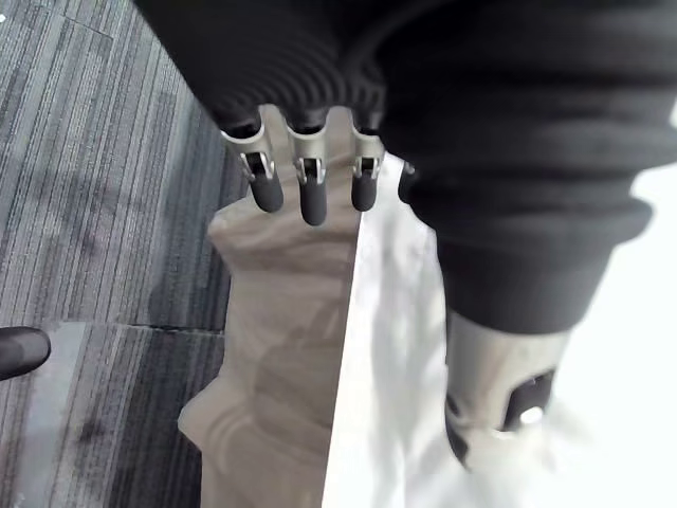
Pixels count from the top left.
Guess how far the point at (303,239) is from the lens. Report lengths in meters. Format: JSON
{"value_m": 0.265}
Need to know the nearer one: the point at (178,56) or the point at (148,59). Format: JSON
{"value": "point at (178,56)"}
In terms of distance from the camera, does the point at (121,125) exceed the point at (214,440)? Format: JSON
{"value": true}
